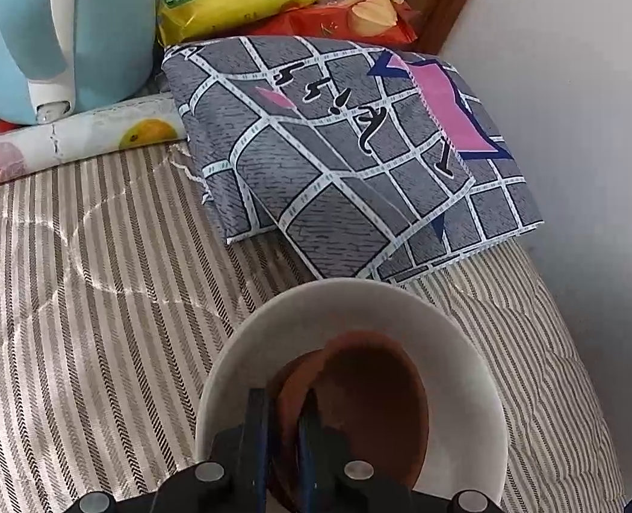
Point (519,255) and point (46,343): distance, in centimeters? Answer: 35.9 centimeters
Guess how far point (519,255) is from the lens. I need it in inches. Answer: 12.0 inches
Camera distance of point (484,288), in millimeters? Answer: 259 millimeters
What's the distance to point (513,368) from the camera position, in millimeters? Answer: 227 millimeters
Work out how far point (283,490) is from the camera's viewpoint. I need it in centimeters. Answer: 9.9 centimeters
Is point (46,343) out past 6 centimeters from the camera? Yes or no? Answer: yes
